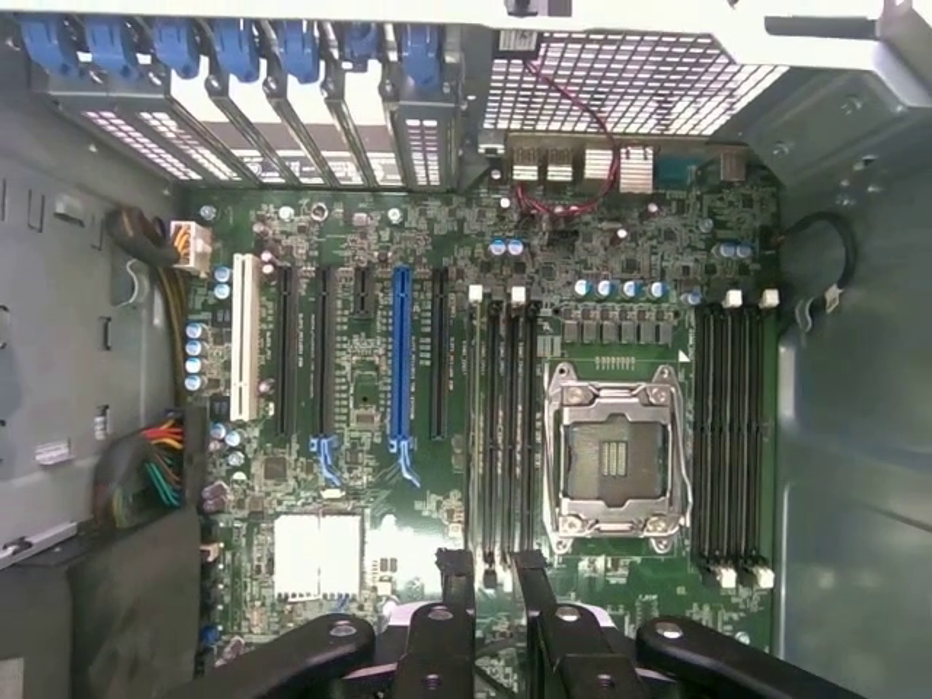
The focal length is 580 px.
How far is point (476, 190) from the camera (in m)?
0.315
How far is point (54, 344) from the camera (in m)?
0.219
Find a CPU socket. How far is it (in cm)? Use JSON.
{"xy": [616, 481], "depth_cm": 31.3}
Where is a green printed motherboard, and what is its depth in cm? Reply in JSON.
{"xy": [441, 364], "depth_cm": 31.2}
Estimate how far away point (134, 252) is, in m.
0.251
